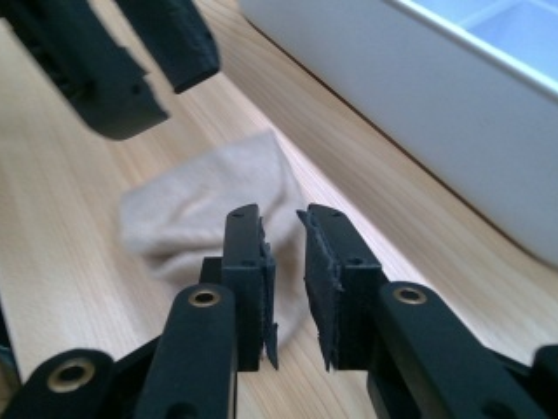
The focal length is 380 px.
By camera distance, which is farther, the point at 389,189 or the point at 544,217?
the point at 389,189

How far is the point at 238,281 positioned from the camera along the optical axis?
0.208ft

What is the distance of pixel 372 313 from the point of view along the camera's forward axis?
0.217 ft

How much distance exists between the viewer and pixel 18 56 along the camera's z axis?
27.8 cm

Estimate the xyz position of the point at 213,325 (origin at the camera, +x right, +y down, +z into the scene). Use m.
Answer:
(-0.009, 0.016, 0.052)

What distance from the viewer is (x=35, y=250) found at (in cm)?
19.0

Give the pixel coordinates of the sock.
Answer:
(187, 213)

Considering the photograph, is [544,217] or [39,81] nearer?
[544,217]

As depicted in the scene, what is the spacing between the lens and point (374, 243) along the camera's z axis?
19.0 centimetres

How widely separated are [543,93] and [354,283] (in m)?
0.111

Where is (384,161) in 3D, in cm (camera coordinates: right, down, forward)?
(5.8, -2.7, 21.6)

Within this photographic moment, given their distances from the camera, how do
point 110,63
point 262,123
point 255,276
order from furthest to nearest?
point 262,123, point 110,63, point 255,276

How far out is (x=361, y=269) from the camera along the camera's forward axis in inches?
2.57

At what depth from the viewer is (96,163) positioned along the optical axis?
0.220 m

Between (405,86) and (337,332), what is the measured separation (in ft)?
0.488

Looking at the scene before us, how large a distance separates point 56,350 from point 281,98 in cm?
18.8

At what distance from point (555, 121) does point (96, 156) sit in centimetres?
22.2

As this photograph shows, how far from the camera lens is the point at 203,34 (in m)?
0.125
